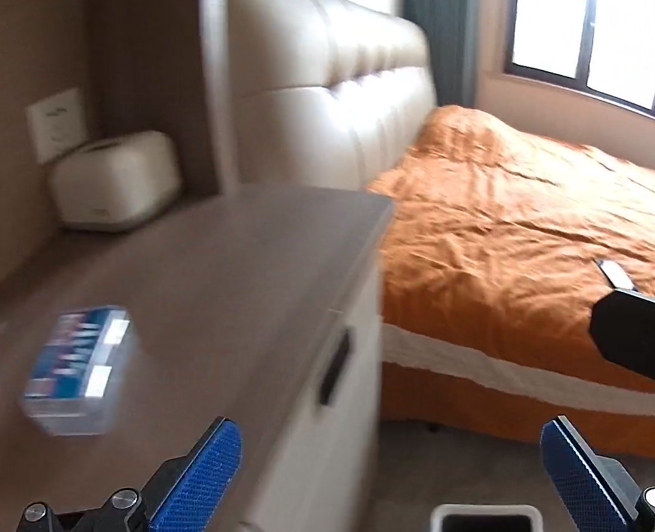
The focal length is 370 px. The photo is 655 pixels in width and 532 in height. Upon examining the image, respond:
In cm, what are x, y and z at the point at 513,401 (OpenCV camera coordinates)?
(39.6, 28.5, 67.9)

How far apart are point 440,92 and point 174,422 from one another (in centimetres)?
223.9

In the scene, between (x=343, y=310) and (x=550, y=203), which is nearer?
(x=343, y=310)

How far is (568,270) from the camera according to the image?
72.1 cm

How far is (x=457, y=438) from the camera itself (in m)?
0.926

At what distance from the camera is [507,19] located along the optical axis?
170.0 centimetres

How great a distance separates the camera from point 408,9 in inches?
68.66

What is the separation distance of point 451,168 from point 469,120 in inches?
19.86

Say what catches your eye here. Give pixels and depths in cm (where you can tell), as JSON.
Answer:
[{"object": "orange bed", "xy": [537, 220], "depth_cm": 90.3}, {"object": "whole window", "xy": [619, 11]}]

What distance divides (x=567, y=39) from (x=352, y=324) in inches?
96.02

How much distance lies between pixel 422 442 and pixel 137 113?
1.017 m

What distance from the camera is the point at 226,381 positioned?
19.7 cm

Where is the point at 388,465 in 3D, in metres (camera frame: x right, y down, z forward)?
(0.153, 0.538, 0.885)

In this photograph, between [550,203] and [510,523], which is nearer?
[510,523]

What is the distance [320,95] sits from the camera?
0.703m

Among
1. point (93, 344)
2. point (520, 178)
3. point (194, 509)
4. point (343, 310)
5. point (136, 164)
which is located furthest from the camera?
point (520, 178)

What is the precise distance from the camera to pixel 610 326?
64 mm

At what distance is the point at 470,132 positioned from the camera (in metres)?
1.435
